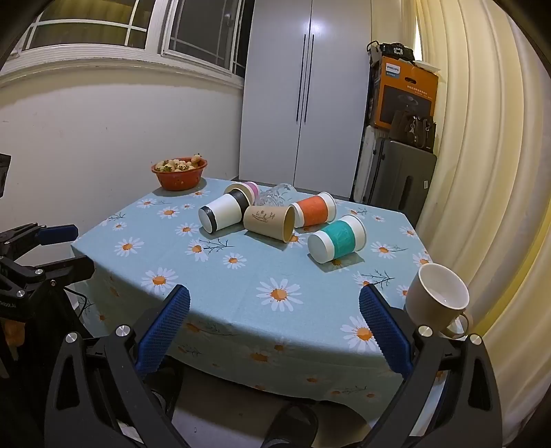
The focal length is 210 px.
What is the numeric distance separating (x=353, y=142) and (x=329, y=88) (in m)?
0.48

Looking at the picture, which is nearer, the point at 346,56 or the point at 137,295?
the point at 137,295

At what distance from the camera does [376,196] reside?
120.9cm

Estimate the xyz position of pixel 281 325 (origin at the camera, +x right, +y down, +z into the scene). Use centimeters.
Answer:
(1.1, 12.1, 24.7)

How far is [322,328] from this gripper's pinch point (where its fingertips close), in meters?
0.16

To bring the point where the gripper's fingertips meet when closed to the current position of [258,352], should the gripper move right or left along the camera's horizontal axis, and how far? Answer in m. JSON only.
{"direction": "left", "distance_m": 0.021}

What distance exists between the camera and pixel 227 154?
163.6cm

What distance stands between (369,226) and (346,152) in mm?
1263

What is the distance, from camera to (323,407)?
1.431 ft

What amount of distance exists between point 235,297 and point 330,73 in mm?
1710

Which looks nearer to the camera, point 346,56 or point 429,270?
point 429,270

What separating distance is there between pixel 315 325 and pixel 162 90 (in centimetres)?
108.9

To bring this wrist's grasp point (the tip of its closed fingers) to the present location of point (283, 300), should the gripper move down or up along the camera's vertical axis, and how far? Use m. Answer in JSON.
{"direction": "down", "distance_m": 0.063}

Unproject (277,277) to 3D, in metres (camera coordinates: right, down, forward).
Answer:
(0.008, 0.075, 0.326)

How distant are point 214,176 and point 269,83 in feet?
2.92

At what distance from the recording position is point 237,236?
16.49 inches

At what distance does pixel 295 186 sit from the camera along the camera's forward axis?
181.1cm

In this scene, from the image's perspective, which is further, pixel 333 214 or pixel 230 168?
pixel 230 168

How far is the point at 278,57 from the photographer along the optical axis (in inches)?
50.79

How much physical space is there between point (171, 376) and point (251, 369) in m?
0.35

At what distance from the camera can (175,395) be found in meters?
0.41

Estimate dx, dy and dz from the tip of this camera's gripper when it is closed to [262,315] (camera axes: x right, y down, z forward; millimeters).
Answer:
(-14, 75, 131)

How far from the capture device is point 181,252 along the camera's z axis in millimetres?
355

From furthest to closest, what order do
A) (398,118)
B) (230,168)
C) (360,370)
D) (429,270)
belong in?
(230,168)
(398,118)
(429,270)
(360,370)

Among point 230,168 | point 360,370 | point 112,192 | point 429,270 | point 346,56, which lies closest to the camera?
point 360,370

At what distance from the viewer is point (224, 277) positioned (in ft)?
1.03

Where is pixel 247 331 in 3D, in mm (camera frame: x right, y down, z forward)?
(-32, 127, 240)
